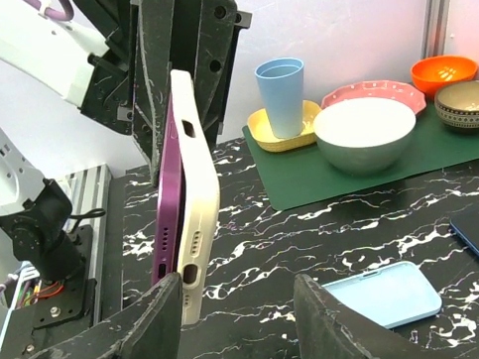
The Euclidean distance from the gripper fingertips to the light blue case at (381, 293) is 0.353m.
